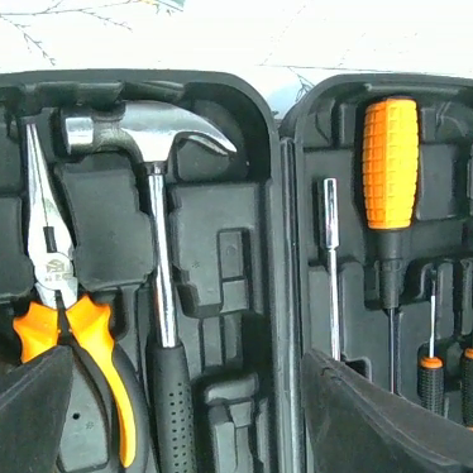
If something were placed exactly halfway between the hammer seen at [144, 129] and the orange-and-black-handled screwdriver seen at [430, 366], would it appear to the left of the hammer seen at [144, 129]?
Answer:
no
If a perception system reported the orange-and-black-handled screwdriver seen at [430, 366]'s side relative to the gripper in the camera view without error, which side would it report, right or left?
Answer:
right
